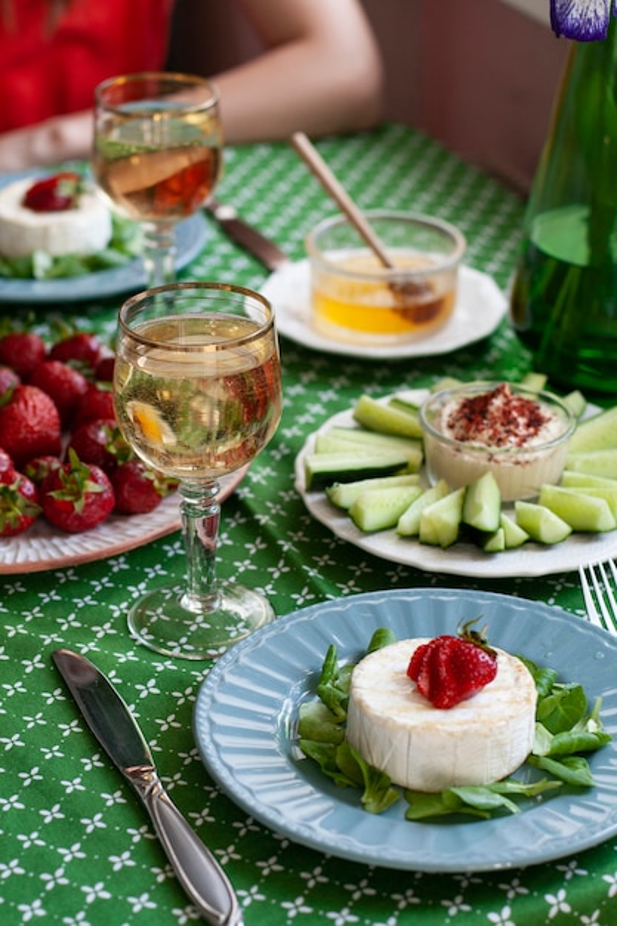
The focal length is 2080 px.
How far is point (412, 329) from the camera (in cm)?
123.9
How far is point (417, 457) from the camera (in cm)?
107.1
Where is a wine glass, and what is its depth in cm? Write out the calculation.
Location: (197, 440)
Edges: (197, 283), (197, 658)
Apparent span = 658 − 283 = 375 px
Real span ≈ 16.4 cm
Distance = focal length × real span ÷ apparent span = 2080 × 16.4 ÷ 375 = 91.0 cm
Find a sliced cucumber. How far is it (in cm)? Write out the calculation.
Location: (370, 443)
Edges: (317, 435), (422, 450)
Apparent span = √((422 − 317)² + (450 − 435)²) = 106 px
Real span ≈ 5.5 cm
Distance = focal length × real span ÷ apparent span = 2080 × 5.5 ÷ 106 = 107.9 cm
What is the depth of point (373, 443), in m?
1.089
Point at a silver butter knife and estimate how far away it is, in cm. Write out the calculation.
Location: (247, 235)
Edges: (207, 201), (283, 265)
Apparent span = √((283 − 207)² + (265 − 201)²) = 99 px
Real span ≈ 6.6 cm
Distance = focal length × real span ÷ apparent span = 2080 × 6.6 ÷ 99 = 138.7 cm
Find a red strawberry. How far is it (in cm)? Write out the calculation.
Location: (453, 666)
Edges: (416, 684), (490, 648)
Apparent span = √((490 − 416)² + (684 − 648)²) = 82 px
Real span ≈ 3.3 cm
Distance = focal length × real span ÷ apparent span = 2080 × 3.3 ÷ 82 = 83.7 cm
